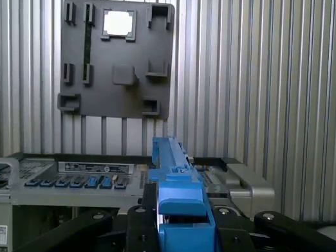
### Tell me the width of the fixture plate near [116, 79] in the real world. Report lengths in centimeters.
20.4

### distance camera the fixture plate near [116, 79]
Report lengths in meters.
0.341

